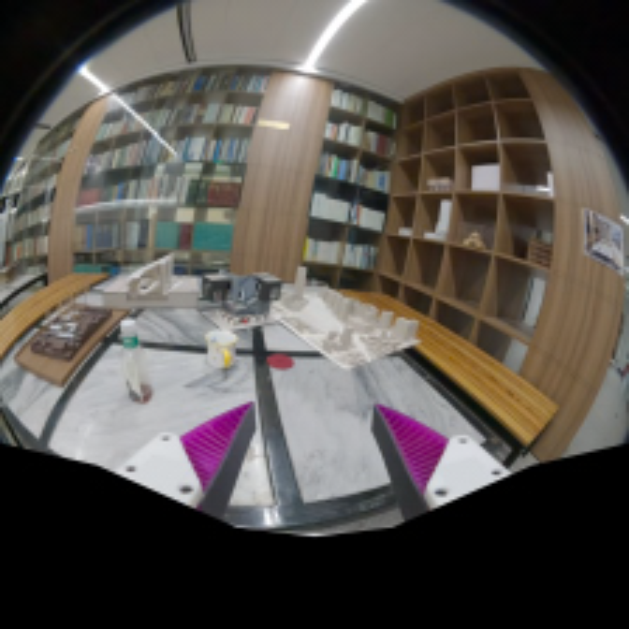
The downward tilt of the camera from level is 18°.
